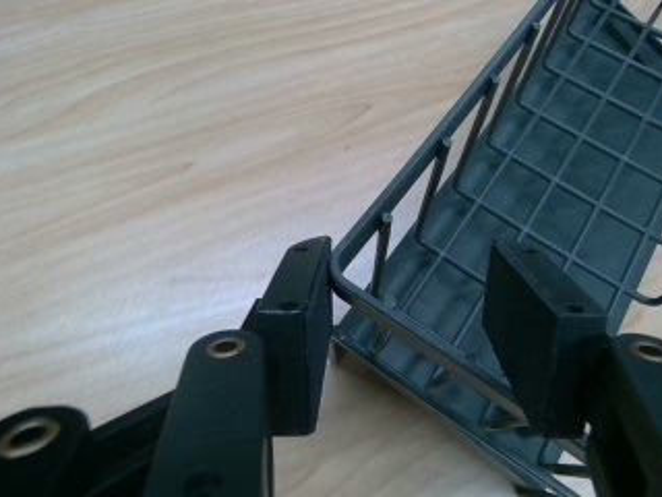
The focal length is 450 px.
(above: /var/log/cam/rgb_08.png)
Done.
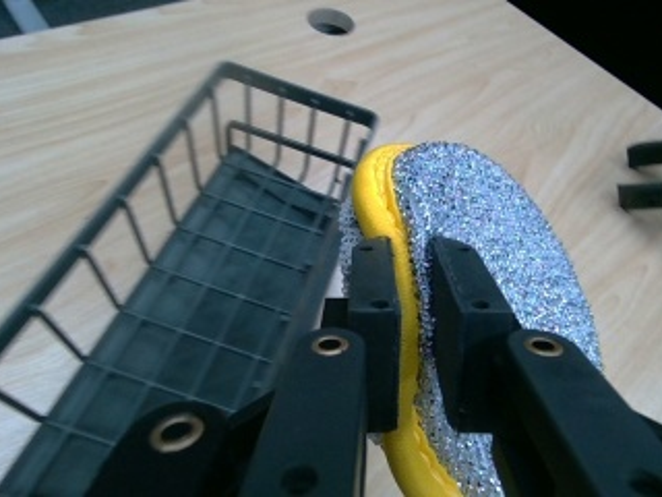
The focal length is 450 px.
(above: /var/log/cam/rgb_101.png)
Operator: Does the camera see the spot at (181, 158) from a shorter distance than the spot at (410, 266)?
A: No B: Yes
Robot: A
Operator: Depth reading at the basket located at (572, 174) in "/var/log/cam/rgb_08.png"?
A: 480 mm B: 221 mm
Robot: B
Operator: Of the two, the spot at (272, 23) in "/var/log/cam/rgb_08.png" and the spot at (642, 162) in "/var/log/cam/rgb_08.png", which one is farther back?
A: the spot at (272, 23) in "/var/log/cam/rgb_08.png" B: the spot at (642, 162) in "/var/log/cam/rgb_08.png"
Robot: A
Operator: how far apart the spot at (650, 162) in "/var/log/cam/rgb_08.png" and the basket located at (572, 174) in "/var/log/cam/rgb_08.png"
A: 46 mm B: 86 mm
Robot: A
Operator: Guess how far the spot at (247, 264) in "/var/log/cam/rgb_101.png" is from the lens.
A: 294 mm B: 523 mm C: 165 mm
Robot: A
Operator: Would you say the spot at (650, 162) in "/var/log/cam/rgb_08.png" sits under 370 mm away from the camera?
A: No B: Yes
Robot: B
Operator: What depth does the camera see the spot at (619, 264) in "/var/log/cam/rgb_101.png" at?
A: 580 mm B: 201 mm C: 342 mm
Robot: C
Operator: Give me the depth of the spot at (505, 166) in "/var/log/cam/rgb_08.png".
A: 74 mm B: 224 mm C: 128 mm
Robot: B
